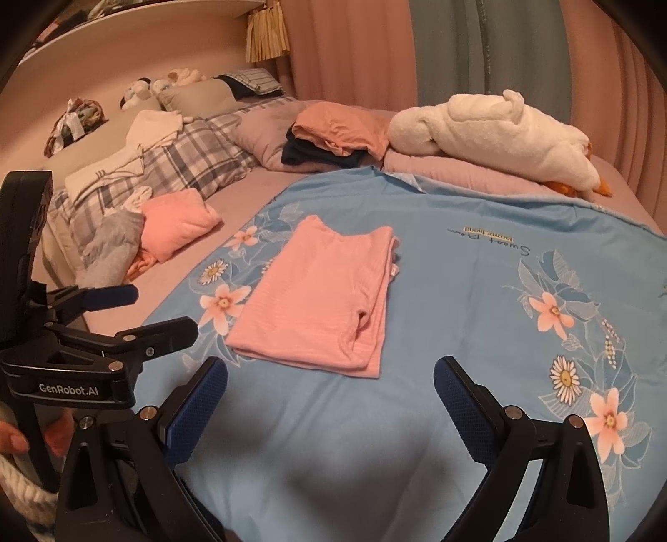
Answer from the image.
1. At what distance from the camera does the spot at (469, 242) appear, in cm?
It's roughly 42 centimeters from the lens.
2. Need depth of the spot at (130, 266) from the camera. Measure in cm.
Estimated at 48 centimeters.
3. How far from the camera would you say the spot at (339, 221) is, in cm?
Somewhere near 52 centimeters.
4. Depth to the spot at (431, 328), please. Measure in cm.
The spot at (431, 328) sits about 31 centimeters away.
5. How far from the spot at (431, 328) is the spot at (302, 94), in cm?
About 162 centimeters apart.
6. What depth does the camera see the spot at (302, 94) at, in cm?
Roughly 127 centimeters from the viewpoint.
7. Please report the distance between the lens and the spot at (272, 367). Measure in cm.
Approximately 30 centimeters.
